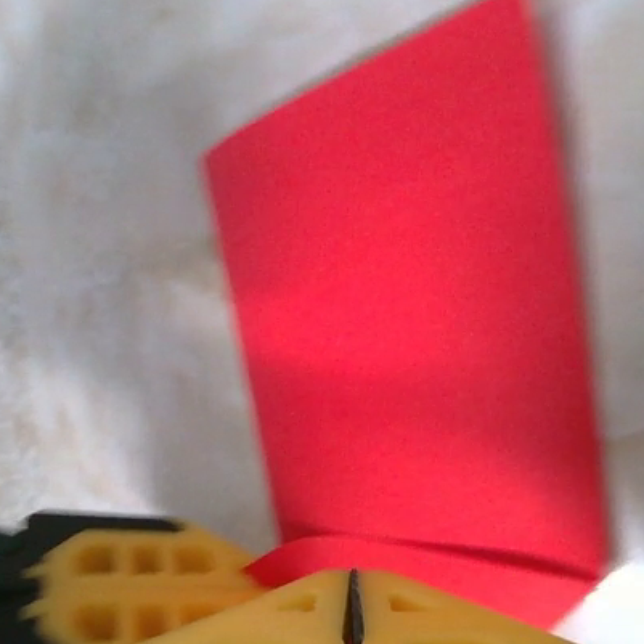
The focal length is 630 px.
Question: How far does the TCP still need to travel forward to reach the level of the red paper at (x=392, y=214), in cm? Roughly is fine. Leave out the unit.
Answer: 6

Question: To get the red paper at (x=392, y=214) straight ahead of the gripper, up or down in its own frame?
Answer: up

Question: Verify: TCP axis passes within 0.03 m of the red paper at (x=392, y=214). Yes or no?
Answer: no

